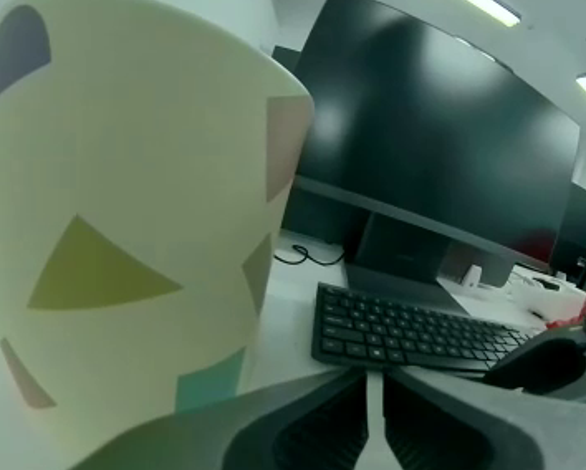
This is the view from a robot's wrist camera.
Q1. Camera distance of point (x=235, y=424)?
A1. Approx. 6.0 cm

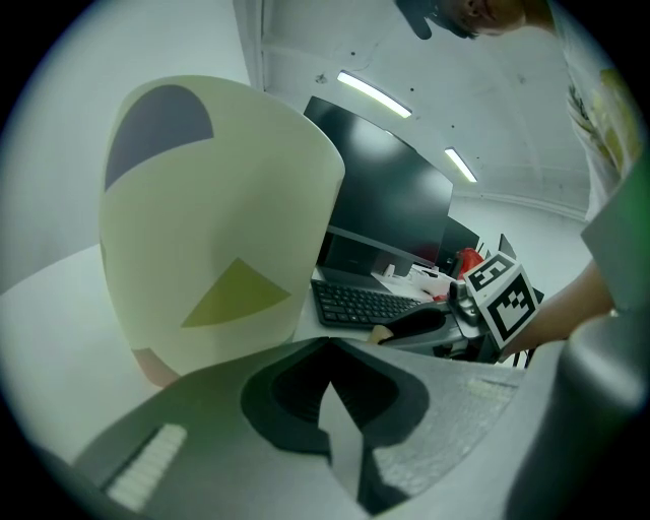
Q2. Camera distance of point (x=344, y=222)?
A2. Approx. 35.3 cm

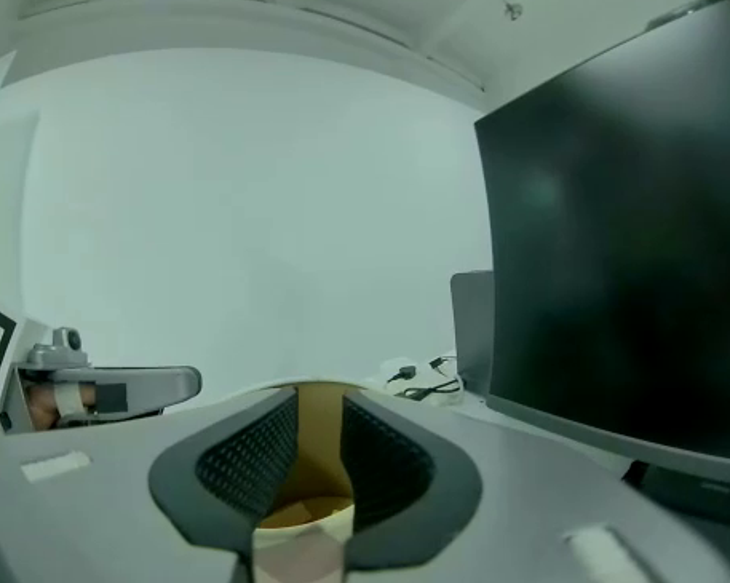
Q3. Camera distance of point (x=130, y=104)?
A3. Approx. 67.8 cm

